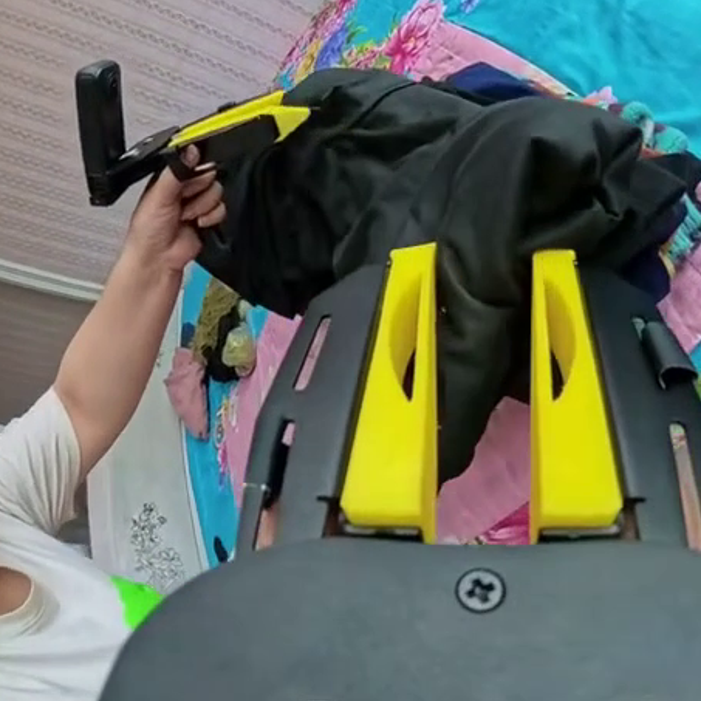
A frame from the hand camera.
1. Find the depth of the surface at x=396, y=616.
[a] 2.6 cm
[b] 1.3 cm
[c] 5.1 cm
c
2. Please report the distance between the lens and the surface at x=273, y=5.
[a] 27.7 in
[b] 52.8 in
b
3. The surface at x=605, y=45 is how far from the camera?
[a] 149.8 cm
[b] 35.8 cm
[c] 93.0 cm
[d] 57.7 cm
b
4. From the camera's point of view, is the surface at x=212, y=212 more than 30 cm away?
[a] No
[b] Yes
b
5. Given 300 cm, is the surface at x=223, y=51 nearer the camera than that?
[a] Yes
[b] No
a
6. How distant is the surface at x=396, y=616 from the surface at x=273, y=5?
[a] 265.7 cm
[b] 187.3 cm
b
